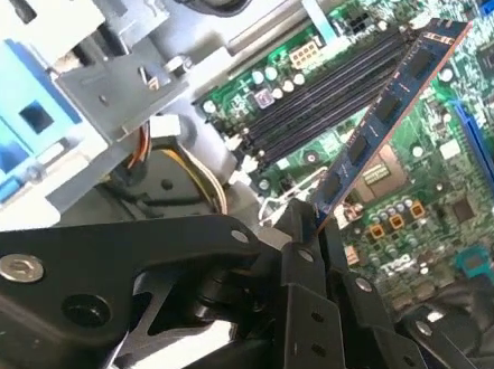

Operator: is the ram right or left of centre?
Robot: right
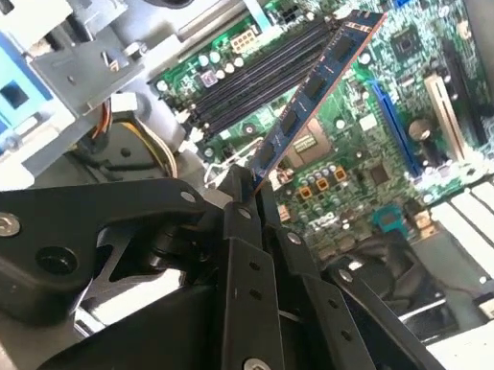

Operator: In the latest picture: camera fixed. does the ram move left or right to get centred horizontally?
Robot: left
